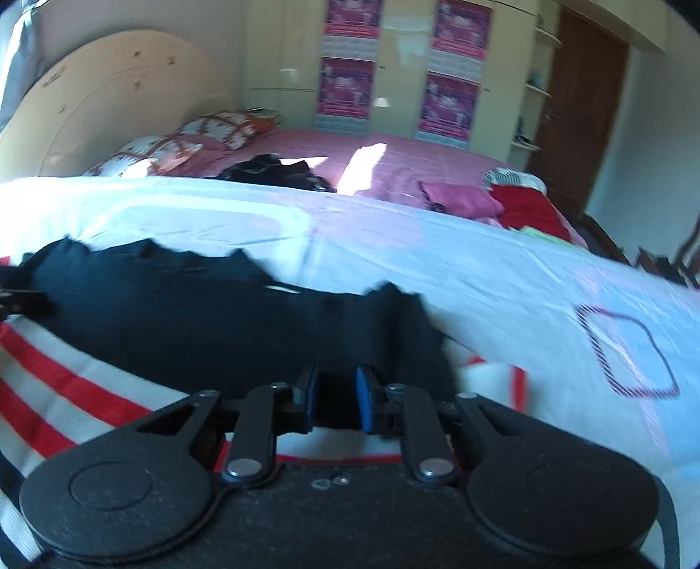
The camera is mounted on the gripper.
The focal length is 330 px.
[request] Range to point 335,539? Round it.
[reply] 4 centimetres
[request] Camera-to-point 529,78 range? Round it.
[reply] 192 centimetres
[request] does point 71,227 sit closer to the lens than point 180,137 does
Return a boolean.
[reply] true
